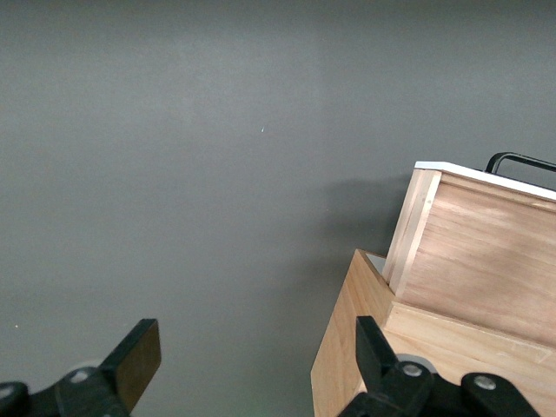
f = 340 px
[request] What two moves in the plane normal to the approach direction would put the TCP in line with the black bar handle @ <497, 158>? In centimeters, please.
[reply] right 27 cm, up 11 cm
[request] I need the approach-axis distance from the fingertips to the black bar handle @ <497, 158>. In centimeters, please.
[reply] 25 cm
